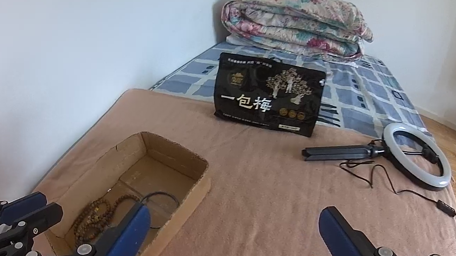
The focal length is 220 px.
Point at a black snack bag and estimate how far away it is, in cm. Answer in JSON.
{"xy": [268, 100], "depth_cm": 46.1}
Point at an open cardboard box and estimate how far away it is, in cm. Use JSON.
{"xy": [196, 191], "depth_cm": 30.2}
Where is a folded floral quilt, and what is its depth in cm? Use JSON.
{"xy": [296, 24], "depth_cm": 88.0}
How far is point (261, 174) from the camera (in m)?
0.392
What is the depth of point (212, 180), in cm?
37.9
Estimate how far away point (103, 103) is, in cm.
51.6
